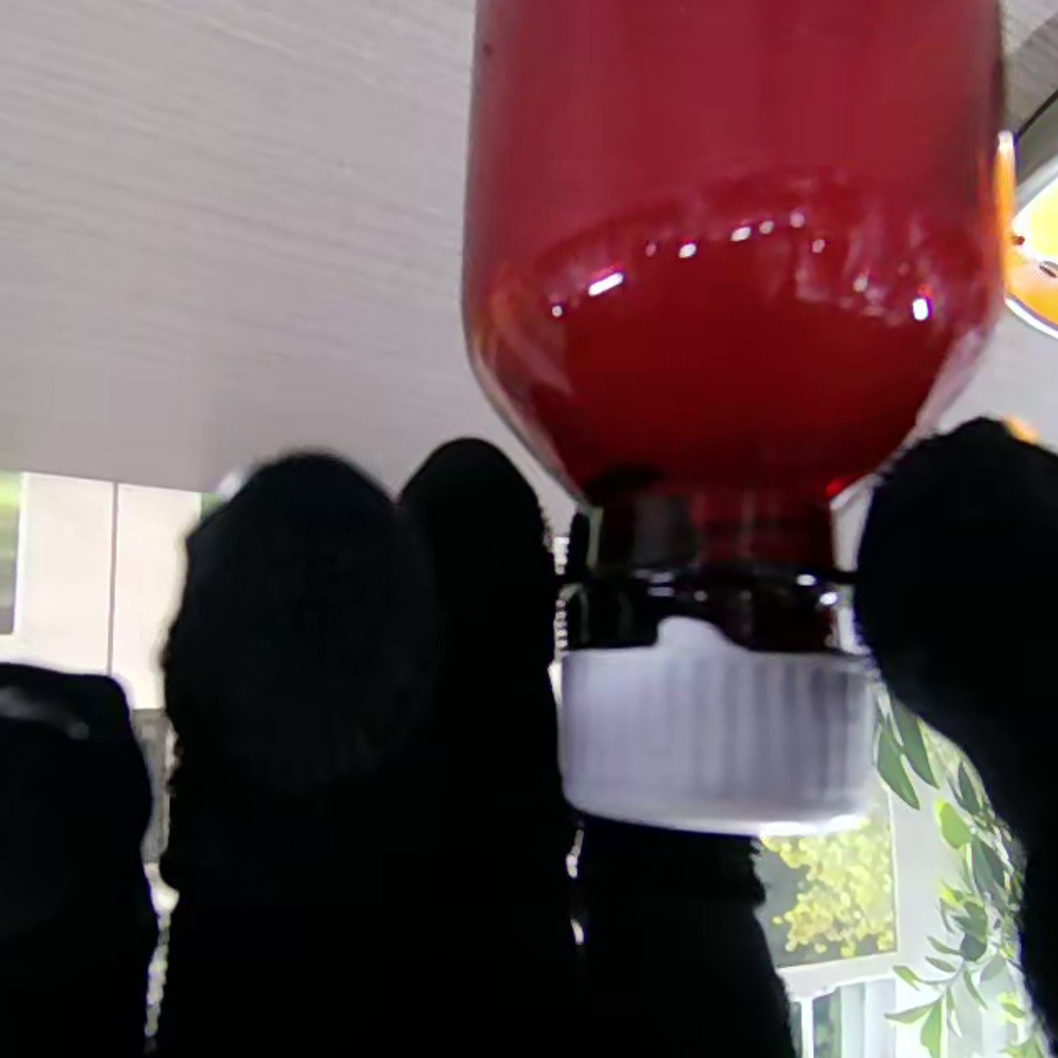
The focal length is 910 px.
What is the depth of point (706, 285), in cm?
7.9
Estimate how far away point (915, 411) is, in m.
0.085
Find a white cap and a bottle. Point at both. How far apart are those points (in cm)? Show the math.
White cap: pixel (719, 734), depth ≈ 8.3 cm
Bottle: pixel (734, 213), depth ≈ 7.6 cm
Offset across the image ≈ 4.5 cm
Depth offset = 8.3 - 7.6 = 0.7 cm
Straight-line distance = √(offset across the image² + depth offset²) = √(4.5² + 0.7²) = 4.6 cm
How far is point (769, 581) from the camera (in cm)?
8.4
